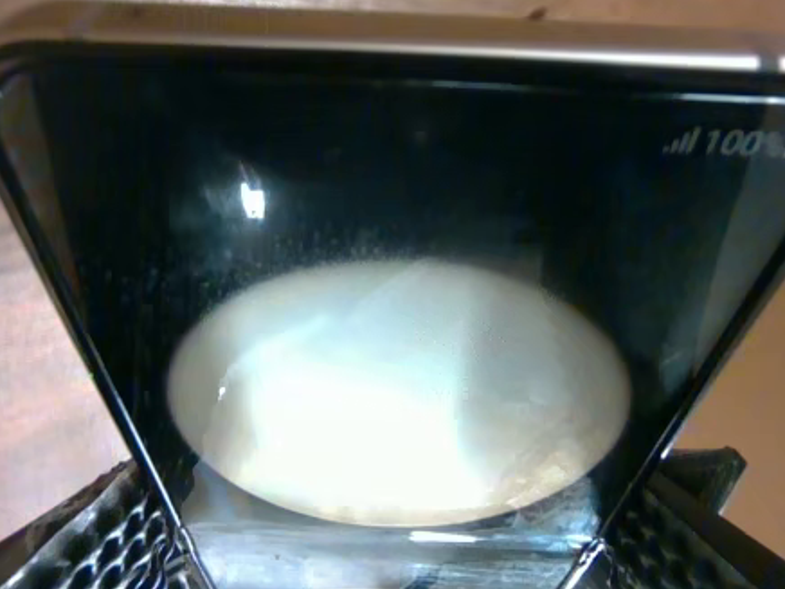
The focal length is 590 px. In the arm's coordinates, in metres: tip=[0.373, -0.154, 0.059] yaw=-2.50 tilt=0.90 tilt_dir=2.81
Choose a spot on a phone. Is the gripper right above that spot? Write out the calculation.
Phone: pixel (418, 236)
Going straight down, the gripper lands at: (394, 490)
Error right in the picture ~ 0.015 m
Error up in the picture ~ 0.044 m
Picture right, in the arm's axes = (cos(yaw), sin(yaw)) = (cos(-2.50), sin(-2.50)) = (-0.801, -0.598)
Picture up, in the arm's axes = (-sin(yaw), cos(yaw)) = (0.598, -0.801)
Move = error right * picture right + error up * picture up = 0.015 * (-0.801, -0.598) + 0.044 * (0.598, -0.801) = (0.014, -0.044) m
Goal = tip + move = (0.373, -0.154) + (0.014, -0.044) = (0.387, -0.198) m
Distance to move = sqrt(0.014**2 + (-0.044)**2) = 0.046 m
Lined up (within 0.02 m)? 0.046 >= 0.02, so no
